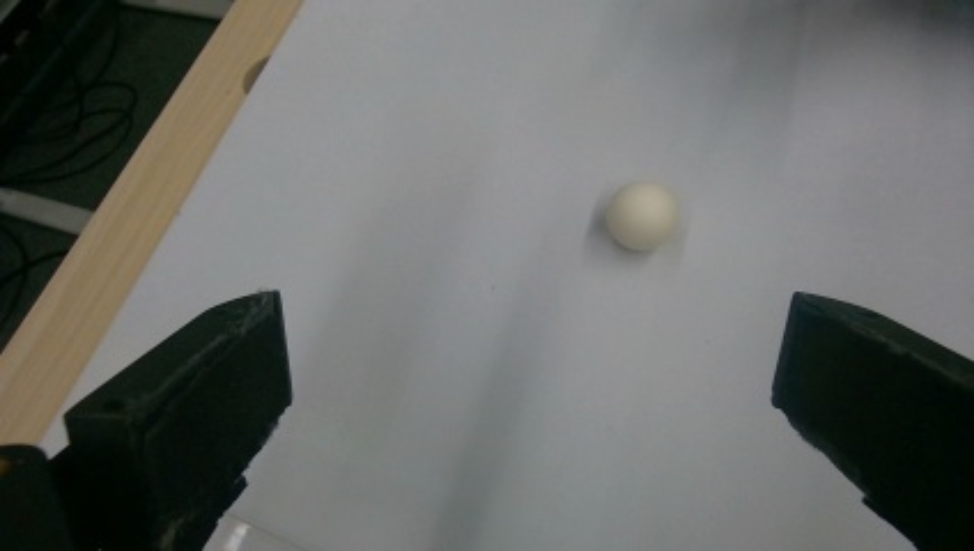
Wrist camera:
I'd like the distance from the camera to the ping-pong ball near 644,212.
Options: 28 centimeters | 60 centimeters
28 centimeters
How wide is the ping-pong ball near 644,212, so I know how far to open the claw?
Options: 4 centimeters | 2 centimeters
4 centimeters
